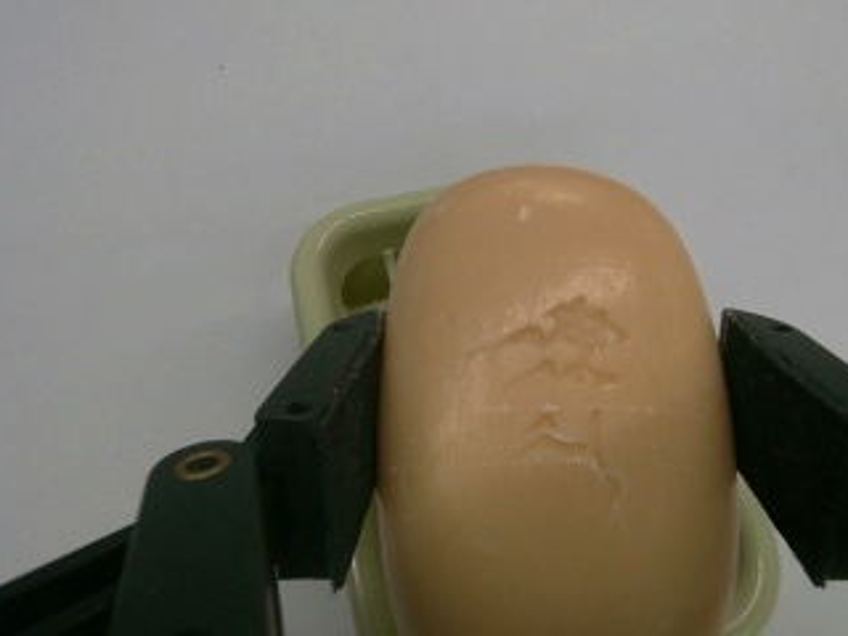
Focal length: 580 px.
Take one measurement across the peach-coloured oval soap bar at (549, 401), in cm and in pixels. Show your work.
Actual span ≈ 5.0 cm
Endpoints: (382, 401), (724, 401)
Apparent span = 724 - 382 = 342 px
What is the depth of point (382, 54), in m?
0.220
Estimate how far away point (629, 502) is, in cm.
7.4
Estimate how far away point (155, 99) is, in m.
0.203
